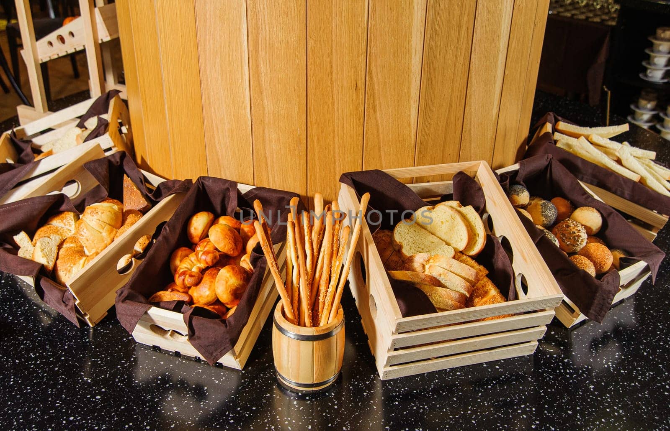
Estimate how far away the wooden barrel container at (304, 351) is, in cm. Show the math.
Edge pixels: (280, 299), (281, 384)
Actual size ≈ 16.7 cm
Apparent size = √((281 - 280)² + (384 - 299)²) = 85 px
Focal length ≈ 530 px
Distance = focal length × actual size / apparent size = 530 × 16.7 / 85 = 104.1 cm
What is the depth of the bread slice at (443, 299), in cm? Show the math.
Edge pixels: (416, 287), (463, 295)
Actual size ≈ 10.2 cm
Apparent size = √((463 - 416)² + (295 - 287)²) = 48 px
Distance = focal length × actual size / apparent size = 530 × 10.2 / 48 = 112.6 cm
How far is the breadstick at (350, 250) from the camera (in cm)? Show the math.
Edge pixels: (366, 192), (330, 322)
Actual size ≈ 27.8 cm
Apparent size = √((366 - 330)² + (322 - 192)²) = 135 px
Distance = focal length × actual size / apparent size = 530 × 27.8 / 135 = 109.1 cm
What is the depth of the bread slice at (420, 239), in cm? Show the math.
Edge pixels: (396, 244), (451, 246)
Actual size ≈ 13.4 cm
Apparent size = √((451 - 396)² + (246 - 244)²) = 55 px
Distance = focal length × actual size / apparent size = 530 × 13.4 / 55 = 129.1 cm
